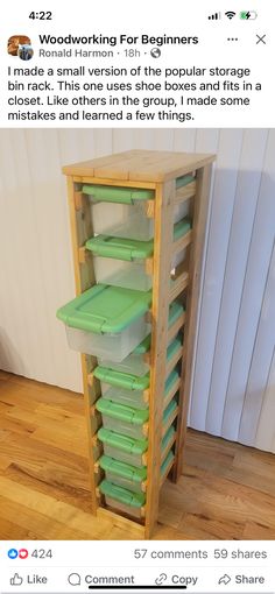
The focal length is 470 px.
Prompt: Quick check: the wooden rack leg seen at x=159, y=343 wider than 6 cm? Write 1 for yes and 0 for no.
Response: 0

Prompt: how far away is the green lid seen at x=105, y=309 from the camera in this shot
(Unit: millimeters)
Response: Close to 1395 mm.

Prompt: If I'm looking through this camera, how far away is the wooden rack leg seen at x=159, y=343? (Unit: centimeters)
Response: Close to 148.6 cm.

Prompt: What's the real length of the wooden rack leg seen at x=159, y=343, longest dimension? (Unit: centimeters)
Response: It's 106.7 cm long.

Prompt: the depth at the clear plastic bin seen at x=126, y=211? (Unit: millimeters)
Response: Around 1373 mm.

